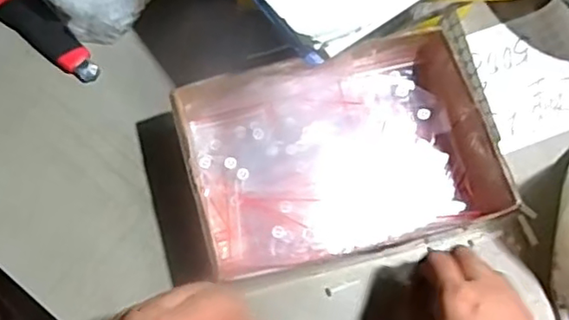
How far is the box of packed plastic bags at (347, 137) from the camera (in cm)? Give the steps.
Edges: (193, 194), (495, 123)
True size ≈ 27.3 cm
Size in pixels = sqrt((495 - 193)^2 + (194 - 123)^2) = 310 px
Focal length ≈ 600 px
Distance from the camera = focal length * true size / size in pixels = 600 * 27.3 / 310 = 52.8 cm
